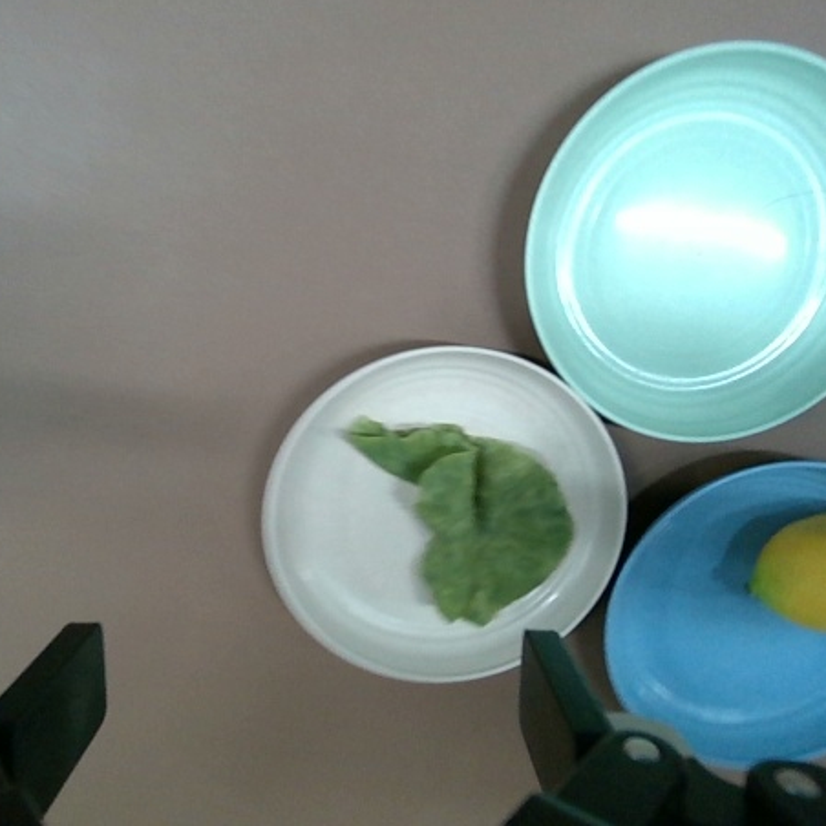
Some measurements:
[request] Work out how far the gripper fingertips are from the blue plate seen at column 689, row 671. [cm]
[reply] approx. 36.0 cm
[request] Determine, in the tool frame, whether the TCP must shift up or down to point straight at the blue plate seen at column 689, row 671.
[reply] down
